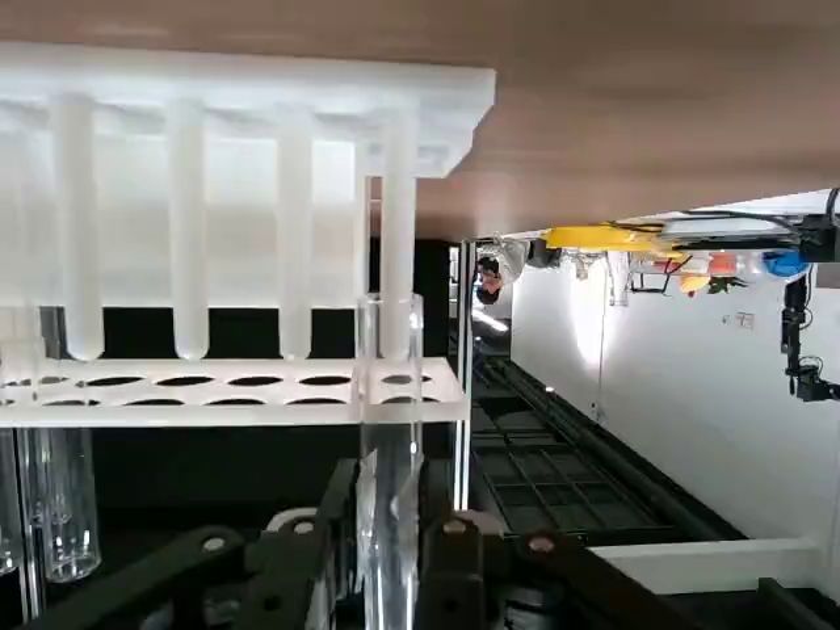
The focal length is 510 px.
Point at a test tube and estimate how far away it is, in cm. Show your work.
Pixel: (386, 381)
Opposite edges: (361, 462), (421, 462)
Apparent size = 421 − 361 = 60 px
Physical size ≈ 1.6 cm
Distance = focal length × physical size ÷ apparent size = 510 × 1.6 ÷ 60 = 13.6 cm
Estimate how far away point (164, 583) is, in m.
0.09
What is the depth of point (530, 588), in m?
0.10
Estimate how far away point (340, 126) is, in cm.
13.9
